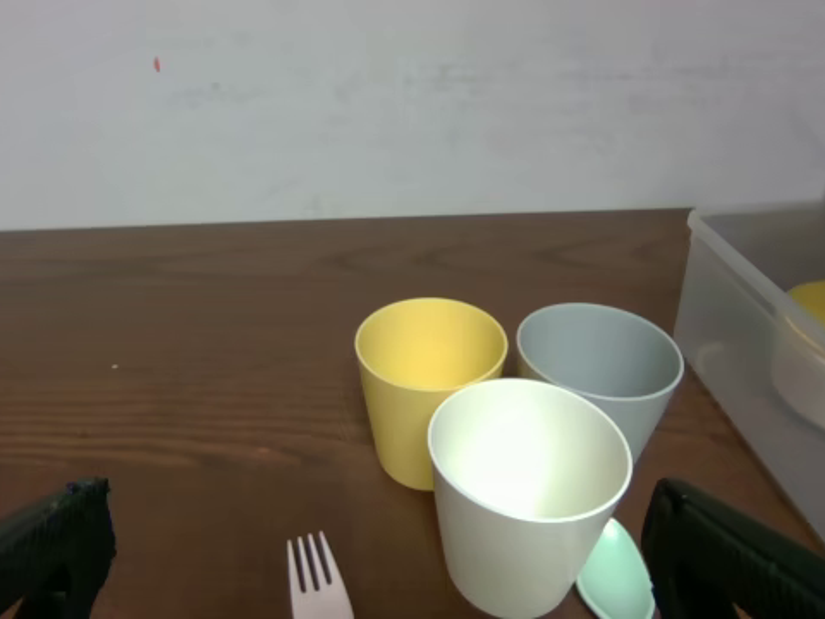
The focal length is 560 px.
Turning the image 90 degrees counterclockwise, in which half would the container at 822,418 land, bottom or top?
=> top
Were the mint green spoon at 612,583 exchanged with an item placed at the very middle of the picture, in which direction, right or left, would the item be carried?
=> right
